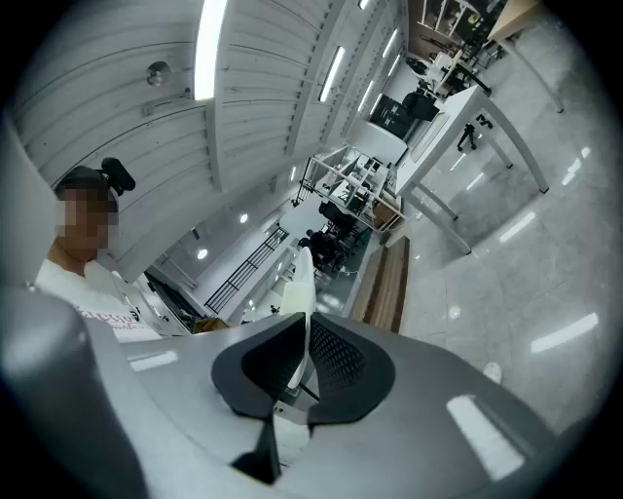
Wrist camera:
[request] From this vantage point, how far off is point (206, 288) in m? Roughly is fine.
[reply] 5.5
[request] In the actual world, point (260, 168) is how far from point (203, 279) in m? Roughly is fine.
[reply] 5.8
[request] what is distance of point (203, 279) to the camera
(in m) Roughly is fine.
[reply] 5.6
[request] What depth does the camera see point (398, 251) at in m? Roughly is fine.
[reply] 1.5
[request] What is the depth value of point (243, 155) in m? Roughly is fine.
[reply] 1.9
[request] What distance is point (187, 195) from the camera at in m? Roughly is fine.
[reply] 1.5
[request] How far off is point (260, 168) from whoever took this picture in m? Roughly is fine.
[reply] 2.4
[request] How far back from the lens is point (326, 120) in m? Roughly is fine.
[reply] 3.2
